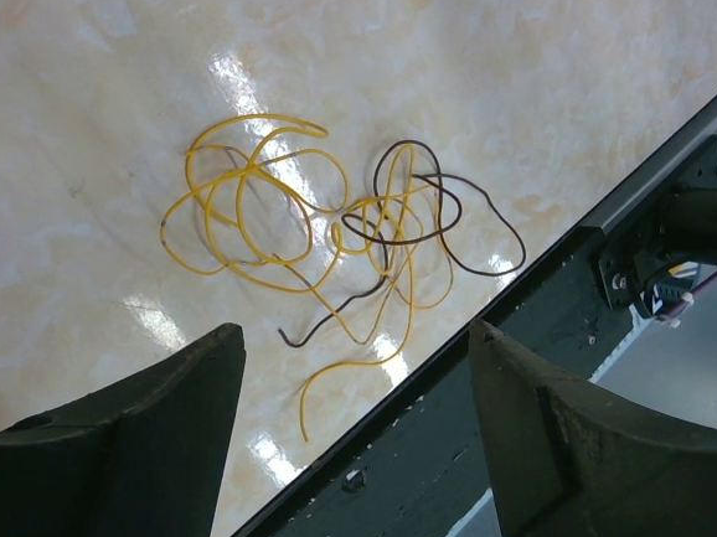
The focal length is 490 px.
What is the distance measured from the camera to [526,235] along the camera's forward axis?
0.35 m

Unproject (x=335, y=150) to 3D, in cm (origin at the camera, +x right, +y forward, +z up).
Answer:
(-1.2, 25.6, 6.2)

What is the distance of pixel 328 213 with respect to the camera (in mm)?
261

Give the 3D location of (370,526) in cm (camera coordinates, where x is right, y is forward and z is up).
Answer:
(0.8, 31.9, -17.1)

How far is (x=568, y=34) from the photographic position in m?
0.33

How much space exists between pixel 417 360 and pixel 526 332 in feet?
0.33

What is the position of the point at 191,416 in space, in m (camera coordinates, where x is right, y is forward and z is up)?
(-0.035, 0.102, -0.031)

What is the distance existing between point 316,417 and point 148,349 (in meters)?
0.11

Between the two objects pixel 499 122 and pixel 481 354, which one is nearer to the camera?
pixel 481 354

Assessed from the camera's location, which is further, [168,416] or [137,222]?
[137,222]

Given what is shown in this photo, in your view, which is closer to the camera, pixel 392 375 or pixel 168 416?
pixel 168 416

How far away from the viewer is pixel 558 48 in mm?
326

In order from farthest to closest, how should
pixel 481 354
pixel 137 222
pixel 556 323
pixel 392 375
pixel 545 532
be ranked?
pixel 556 323 → pixel 392 375 → pixel 137 222 → pixel 481 354 → pixel 545 532

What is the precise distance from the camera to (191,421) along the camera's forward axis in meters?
0.10

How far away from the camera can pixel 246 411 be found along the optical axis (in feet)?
0.85

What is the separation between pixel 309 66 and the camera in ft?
0.78

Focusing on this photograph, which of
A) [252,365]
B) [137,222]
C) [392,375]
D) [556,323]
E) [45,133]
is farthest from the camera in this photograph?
[556,323]

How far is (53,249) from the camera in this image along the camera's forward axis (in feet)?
0.65

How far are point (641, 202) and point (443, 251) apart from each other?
21.5 centimetres

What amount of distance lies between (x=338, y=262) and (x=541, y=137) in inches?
6.90

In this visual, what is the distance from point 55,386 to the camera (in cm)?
20.8

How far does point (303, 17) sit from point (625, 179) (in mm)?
308

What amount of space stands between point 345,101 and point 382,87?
0.02 meters
